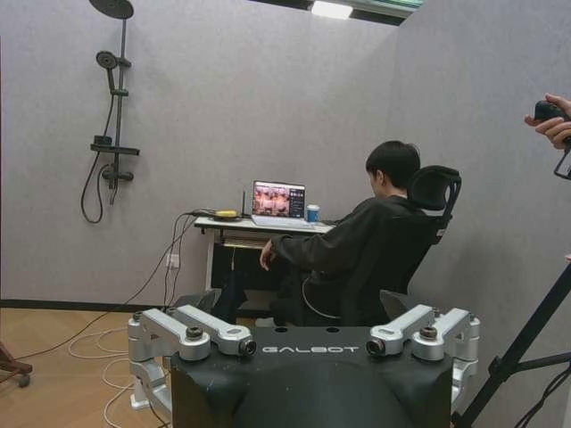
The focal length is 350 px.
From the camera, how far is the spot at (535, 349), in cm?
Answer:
114.3 centimeters.
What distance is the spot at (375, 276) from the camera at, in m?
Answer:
1.293 meters.
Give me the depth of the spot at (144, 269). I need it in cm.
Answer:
238.6 centimeters.
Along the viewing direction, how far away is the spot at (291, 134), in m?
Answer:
2.421 meters.
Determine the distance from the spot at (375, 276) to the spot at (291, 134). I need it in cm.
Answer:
140.6 centimeters.
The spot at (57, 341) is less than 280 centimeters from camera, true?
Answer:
Yes.
